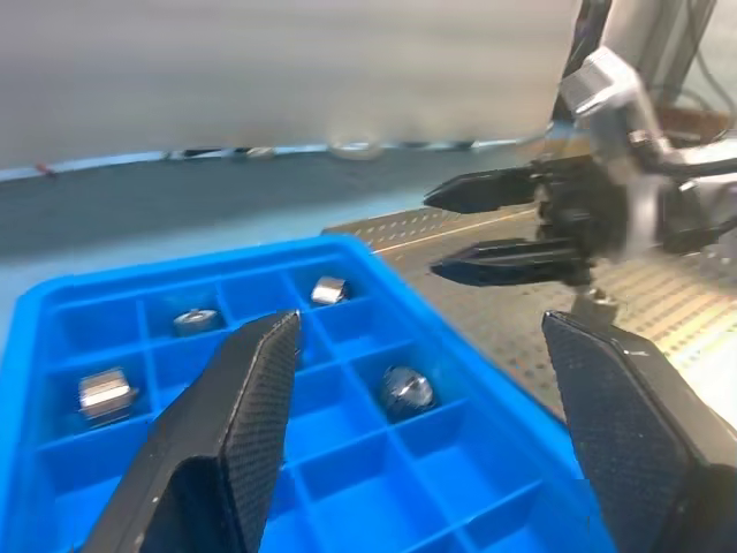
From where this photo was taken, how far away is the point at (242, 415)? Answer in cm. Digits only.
7
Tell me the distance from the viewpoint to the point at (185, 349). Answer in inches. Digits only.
11
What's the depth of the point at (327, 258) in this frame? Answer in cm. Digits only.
36
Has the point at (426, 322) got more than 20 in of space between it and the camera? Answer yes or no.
no
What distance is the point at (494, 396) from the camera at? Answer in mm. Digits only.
234
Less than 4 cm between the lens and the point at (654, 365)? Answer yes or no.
no
